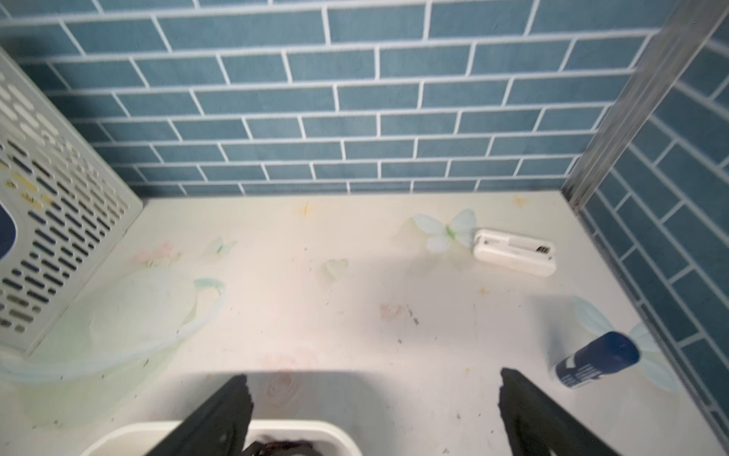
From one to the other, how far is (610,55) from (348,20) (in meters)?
0.344

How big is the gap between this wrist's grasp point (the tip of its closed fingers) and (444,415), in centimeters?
22.5

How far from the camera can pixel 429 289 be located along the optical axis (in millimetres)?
354

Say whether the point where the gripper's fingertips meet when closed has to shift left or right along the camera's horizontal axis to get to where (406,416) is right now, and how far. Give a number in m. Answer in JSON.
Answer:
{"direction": "right", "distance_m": 0.042}

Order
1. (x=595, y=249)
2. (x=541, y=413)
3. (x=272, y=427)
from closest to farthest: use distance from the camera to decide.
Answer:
(x=541, y=413)
(x=272, y=427)
(x=595, y=249)

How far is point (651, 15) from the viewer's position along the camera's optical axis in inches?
11.99

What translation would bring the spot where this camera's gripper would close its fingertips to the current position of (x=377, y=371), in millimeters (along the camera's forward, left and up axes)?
(198, -14, -97)

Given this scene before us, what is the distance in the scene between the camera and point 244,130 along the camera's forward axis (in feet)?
1.457

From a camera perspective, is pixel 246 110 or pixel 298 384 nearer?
pixel 298 384

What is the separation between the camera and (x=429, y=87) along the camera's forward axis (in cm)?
37.0

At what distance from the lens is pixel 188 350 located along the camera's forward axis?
0.319 metres

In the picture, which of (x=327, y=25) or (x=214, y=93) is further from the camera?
(x=214, y=93)

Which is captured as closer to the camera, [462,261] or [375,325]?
[375,325]

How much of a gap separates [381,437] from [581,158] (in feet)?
1.656

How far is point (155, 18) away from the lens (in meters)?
0.335

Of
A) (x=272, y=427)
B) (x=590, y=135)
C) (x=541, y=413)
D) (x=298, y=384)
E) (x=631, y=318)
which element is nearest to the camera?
(x=541, y=413)

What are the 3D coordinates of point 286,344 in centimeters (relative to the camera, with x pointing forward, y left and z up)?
(31.7, 9.8, -12.8)

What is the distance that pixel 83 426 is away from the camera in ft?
0.903

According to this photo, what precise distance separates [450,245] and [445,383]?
18.4cm

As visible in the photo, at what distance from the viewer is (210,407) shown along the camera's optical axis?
0.249 ft

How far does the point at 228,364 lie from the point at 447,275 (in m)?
0.301

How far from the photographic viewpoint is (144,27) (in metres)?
0.343

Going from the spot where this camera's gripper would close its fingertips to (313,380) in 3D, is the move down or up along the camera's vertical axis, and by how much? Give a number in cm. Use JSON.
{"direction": "down", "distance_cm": 10.4}

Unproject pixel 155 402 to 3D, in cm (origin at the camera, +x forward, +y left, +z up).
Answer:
(28.5, 23.5, -17.6)

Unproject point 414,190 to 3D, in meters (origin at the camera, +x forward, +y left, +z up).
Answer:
(0.496, -0.095, 0.078)

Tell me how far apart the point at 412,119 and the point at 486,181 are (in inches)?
7.19

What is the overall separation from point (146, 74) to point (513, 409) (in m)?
0.555
